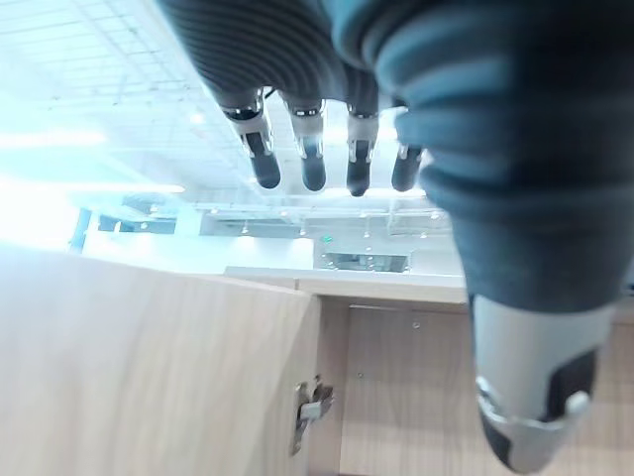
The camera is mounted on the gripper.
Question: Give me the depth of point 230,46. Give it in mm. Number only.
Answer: 81

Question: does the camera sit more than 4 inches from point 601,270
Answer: no

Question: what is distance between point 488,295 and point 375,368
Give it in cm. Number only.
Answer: 47.4

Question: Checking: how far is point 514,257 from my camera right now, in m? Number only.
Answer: 0.060

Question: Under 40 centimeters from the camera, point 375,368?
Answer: no

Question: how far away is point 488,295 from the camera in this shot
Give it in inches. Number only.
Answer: 2.7

